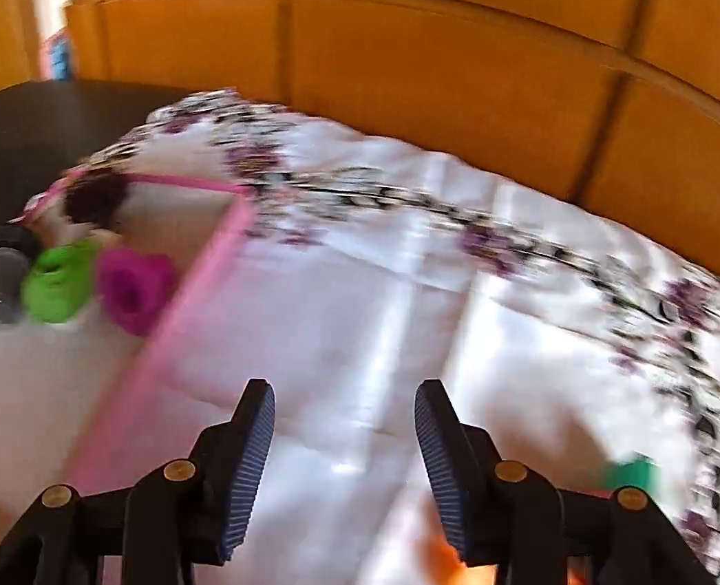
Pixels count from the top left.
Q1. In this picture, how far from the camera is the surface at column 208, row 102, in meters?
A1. Estimated at 0.479 meters.

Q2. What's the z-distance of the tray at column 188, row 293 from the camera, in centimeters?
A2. That's 23.4 centimeters.

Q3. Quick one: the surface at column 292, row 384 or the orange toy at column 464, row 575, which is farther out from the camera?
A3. Farther: the surface at column 292, row 384

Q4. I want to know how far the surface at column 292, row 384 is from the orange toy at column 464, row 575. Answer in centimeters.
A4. They're about 13.8 centimeters apart.

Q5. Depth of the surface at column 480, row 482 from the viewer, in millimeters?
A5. Close to 78 millimeters.

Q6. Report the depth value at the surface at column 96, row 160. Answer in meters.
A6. Around 0.380 meters.

